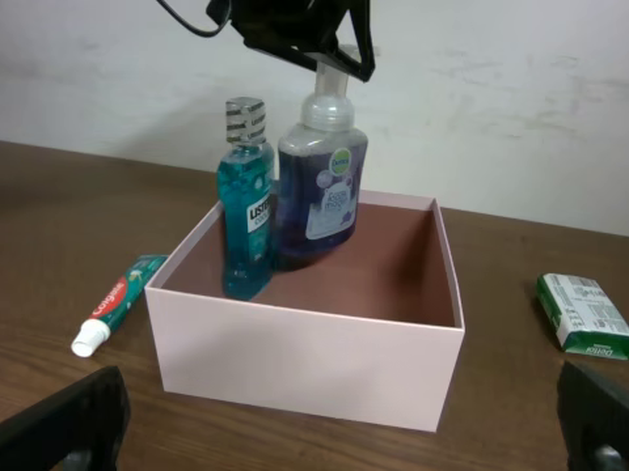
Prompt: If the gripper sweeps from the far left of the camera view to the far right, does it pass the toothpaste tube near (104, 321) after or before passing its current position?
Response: Before

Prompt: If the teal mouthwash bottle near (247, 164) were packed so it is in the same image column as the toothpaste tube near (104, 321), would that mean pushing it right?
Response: No

